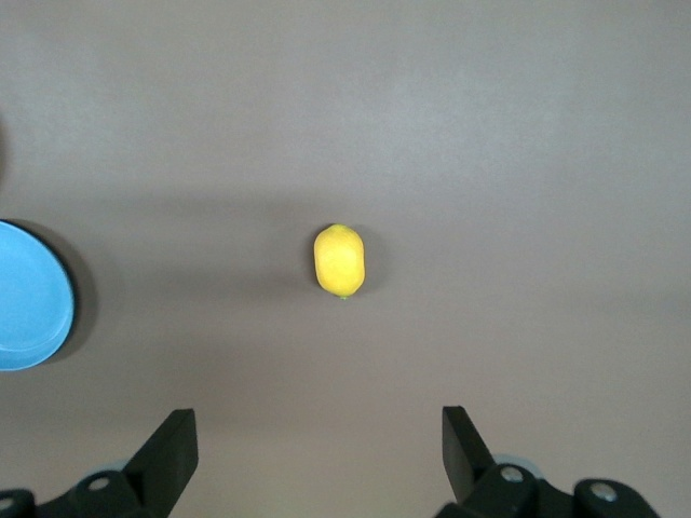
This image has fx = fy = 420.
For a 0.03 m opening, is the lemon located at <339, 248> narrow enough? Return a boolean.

false

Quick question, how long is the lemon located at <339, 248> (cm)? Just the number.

8.5

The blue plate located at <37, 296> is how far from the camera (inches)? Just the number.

20.5

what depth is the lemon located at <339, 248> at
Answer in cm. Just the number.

46.0

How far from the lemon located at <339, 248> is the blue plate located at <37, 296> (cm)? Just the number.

39.2

